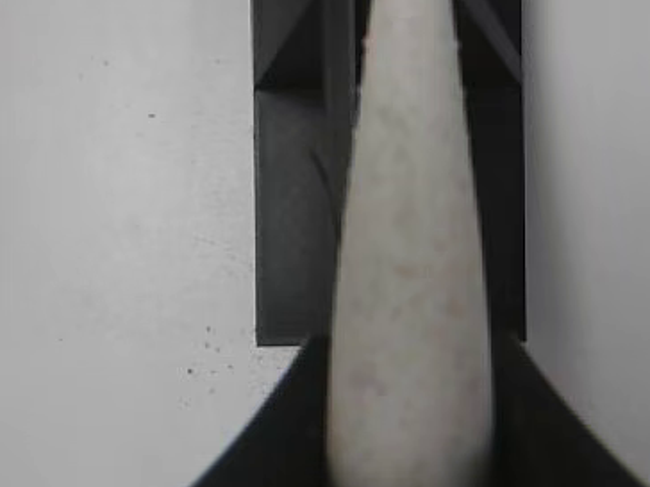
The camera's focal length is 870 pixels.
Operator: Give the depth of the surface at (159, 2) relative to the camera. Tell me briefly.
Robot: From where the picture was taken, the surface at (159, 2) is about 26 centimeters away.
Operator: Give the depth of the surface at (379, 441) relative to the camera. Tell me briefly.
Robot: From where the picture was taken, the surface at (379, 441) is about 9 centimeters away.
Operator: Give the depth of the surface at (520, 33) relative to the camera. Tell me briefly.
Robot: From where the picture was taken, the surface at (520, 33) is about 25 centimeters away.
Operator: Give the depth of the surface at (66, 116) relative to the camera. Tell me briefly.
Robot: From where the picture was taken, the surface at (66, 116) is about 27 centimeters away.
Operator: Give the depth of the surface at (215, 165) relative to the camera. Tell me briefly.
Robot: From where the picture was taken, the surface at (215, 165) is about 26 centimeters away.
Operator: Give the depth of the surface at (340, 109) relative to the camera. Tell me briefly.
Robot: From where the picture was taken, the surface at (340, 109) is about 14 centimeters away.
